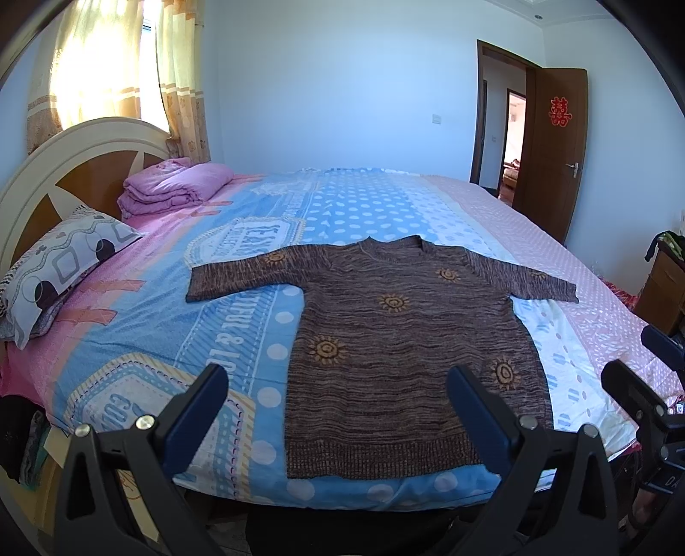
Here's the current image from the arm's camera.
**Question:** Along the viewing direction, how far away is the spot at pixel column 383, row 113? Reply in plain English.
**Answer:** The spot at pixel column 383, row 113 sits about 1739 millimetres away.

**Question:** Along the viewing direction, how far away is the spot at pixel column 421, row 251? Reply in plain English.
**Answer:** The spot at pixel column 421, row 251 sits about 534 millimetres away.

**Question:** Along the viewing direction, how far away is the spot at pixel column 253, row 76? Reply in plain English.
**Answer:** The spot at pixel column 253, row 76 sits about 1536 millimetres away.

